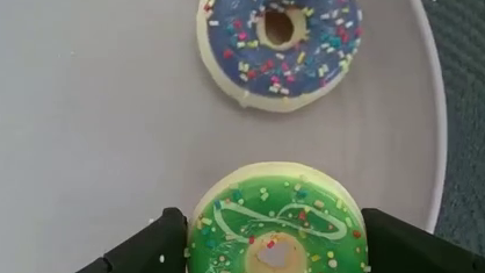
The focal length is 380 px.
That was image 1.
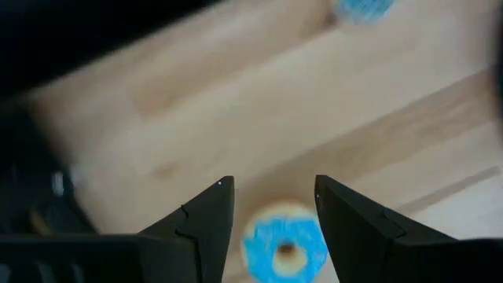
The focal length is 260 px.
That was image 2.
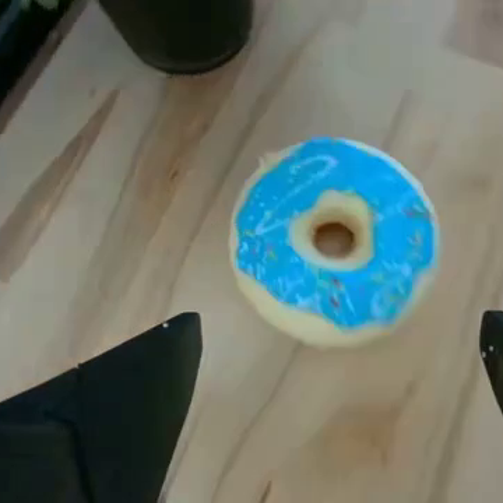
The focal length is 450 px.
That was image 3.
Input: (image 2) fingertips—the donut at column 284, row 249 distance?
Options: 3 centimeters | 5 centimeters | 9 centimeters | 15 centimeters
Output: 15 centimeters
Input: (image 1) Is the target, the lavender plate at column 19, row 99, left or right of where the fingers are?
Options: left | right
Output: left
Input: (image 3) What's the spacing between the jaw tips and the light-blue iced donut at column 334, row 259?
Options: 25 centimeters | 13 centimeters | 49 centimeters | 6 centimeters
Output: 6 centimeters
